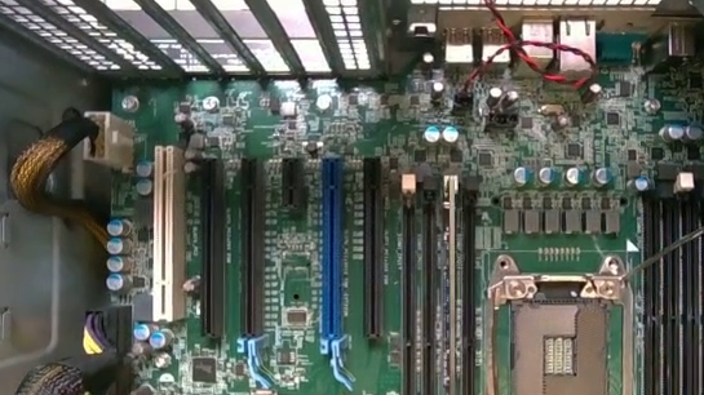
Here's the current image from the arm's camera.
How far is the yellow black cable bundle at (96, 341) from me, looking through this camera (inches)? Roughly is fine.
That's 9 inches.
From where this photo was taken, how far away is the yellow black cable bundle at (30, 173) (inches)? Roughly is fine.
8 inches.
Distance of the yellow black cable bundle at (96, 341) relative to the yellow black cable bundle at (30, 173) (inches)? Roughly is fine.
About 3 inches apart.
